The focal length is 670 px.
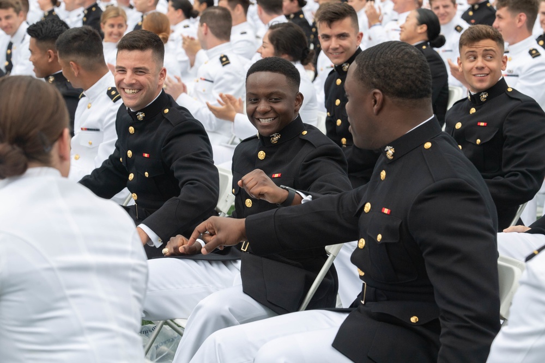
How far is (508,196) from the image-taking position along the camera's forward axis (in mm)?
3527

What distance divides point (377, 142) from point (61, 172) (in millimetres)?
1050

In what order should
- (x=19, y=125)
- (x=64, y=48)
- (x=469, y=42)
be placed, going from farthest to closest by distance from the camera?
(x=64, y=48)
(x=469, y=42)
(x=19, y=125)

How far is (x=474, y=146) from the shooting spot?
12.5ft

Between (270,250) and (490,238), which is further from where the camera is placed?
(270,250)

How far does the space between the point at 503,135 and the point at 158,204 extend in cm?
192

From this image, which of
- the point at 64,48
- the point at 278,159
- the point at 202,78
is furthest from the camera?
the point at 202,78

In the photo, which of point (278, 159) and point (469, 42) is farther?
point (469, 42)

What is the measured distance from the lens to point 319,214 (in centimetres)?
249

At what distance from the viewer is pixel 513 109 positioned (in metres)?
3.65

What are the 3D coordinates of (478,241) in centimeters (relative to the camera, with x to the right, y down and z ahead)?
(59, 17, 191)

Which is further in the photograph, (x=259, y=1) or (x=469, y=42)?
(x=259, y=1)

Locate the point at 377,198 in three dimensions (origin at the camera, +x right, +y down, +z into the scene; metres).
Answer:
(0.35, 0.06, 2.23)

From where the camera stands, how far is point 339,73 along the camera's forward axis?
5016 millimetres

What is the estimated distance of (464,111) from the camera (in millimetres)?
4023

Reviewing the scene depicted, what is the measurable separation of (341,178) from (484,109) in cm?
140

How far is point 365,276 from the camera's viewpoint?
91.4 inches

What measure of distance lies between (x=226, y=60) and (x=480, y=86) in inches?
121

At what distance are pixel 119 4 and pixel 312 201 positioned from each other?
33.9 feet

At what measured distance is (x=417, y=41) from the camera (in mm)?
6227

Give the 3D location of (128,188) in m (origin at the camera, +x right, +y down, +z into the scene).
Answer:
(-0.79, 0.04, 3.67)

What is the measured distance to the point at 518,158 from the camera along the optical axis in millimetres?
3572

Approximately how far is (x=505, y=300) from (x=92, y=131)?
3.21 m
